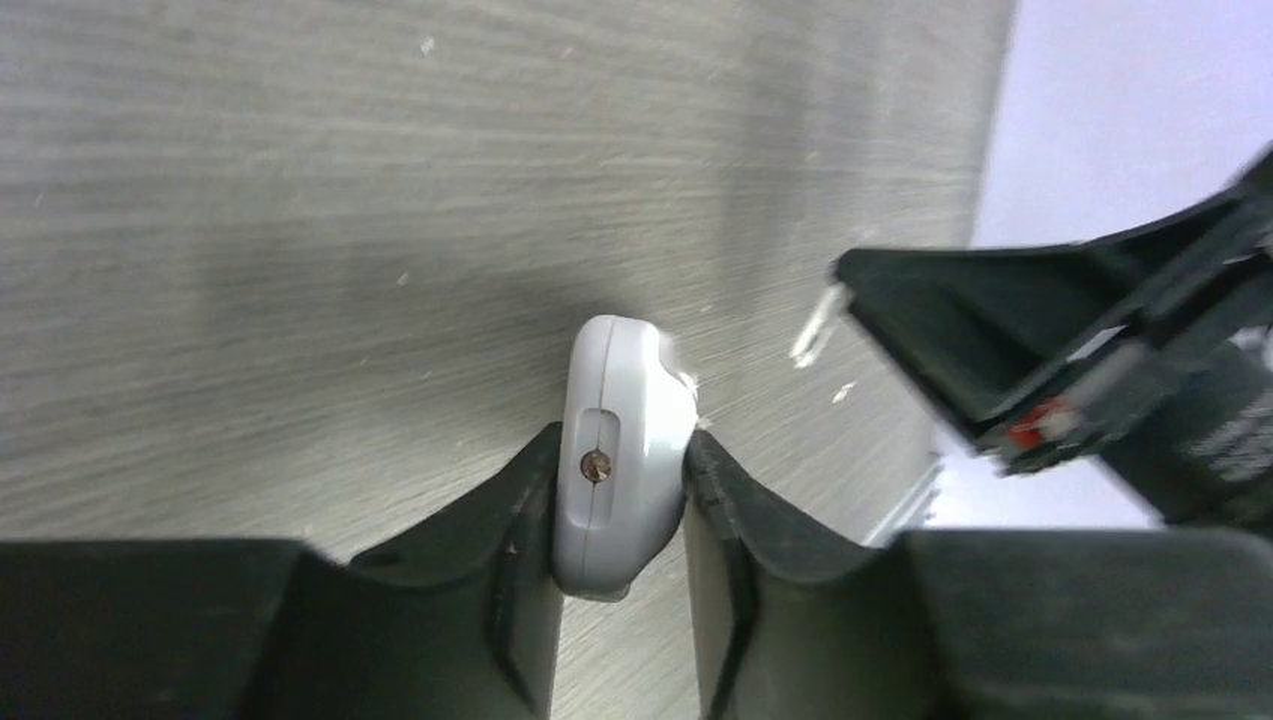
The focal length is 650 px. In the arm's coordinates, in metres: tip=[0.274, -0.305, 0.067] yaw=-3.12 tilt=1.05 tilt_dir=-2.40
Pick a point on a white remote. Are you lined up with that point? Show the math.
White remote: at (616, 435)
Spot straight below the gripper: (476, 398)
Offset right in the picture ≈ -0.022 m (measured parallel to the ground, though from here the point appears right of the landing spot)
Offset up in the picture ≈ 0.012 m (measured parallel to the ground, though from here the point appears below the landing spot)
Picture right, in the arm's axes = (cos(yaw), sin(yaw)) = (cos(-3.12), sin(-3.12)) = (-1.000, -0.022)
Picture up, in the arm's axes = (-sin(yaw), cos(yaw)) = (0.022, -1.000)
Move = offset right * picture right + offset up * picture up = -0.022 * (-1.000, -0.022) + 0.012 * (0.022, -1.000) = (0.022, -0.012) m
New position = tip + move = (0.274, -0.305) + (0.022, -0.012) = (0.296, -0.317) m
Distance to move = sqrt(0.022^2 + (-0.012)^2) = 0.025 m
Lined up (within 0.02 m)? 0.025 >= 0.02, so no
